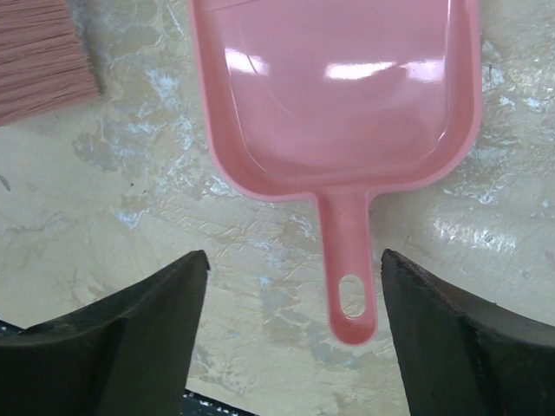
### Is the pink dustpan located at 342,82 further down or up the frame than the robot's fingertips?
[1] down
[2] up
[2] up

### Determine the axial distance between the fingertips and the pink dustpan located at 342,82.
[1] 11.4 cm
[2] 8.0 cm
[1] 11.4 cm

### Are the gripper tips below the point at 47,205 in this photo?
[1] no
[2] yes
[2] yes

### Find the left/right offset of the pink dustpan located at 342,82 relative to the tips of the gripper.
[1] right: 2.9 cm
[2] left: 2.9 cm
[1] right: 2.9 cm

